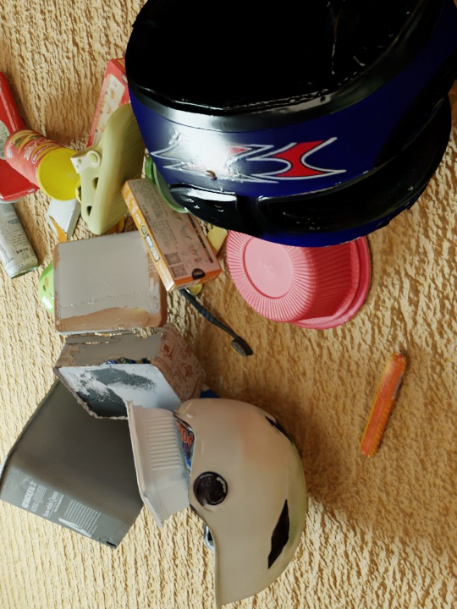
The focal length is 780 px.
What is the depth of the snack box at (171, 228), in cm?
98.4
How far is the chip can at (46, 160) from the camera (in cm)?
112.5
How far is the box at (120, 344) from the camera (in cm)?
106.3
